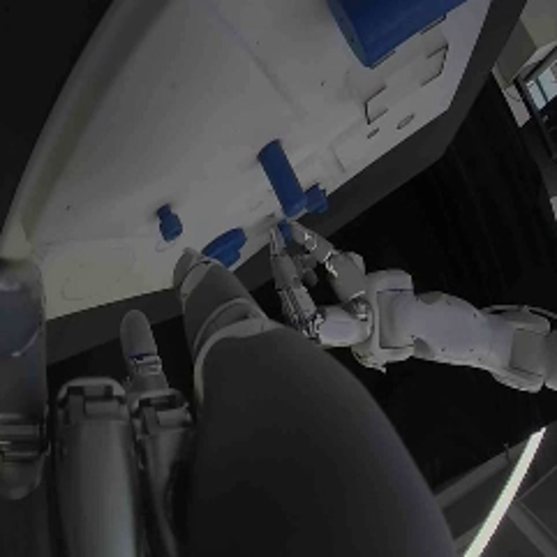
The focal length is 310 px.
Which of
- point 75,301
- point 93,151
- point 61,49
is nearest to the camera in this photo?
point 61,49

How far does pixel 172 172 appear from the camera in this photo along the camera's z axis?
0.15 metres

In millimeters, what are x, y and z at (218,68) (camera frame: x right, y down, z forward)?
(-20, -65, 110)

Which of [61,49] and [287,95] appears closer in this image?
[61,49]

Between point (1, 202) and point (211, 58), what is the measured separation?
0.333 ft

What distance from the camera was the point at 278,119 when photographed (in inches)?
6.70

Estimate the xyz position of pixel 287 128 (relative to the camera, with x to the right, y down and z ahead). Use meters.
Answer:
(0.007, -0.072, 0.184)

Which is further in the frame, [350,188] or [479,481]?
[479,481]

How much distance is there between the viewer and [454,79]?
0.30m

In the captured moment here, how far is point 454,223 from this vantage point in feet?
4.42

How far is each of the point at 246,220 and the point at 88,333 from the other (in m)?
0.21

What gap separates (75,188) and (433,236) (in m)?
1.50

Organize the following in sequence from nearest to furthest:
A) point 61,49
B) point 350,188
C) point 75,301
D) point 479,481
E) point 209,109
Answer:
point 61,49
point 209,109
point 75,301
point 350,188
point 479,481

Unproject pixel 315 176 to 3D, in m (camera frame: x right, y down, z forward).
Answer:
(0.039, -0.084, 0.320)

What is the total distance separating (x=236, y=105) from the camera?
13.7 centimetres

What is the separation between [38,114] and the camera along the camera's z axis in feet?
0.29

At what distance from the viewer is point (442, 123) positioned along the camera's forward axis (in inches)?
17.83

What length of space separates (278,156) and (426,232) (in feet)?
4.49

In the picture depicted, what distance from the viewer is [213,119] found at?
135 mm

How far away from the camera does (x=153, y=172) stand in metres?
0.14

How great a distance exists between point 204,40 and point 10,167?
0.09 meters

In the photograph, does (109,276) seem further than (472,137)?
No
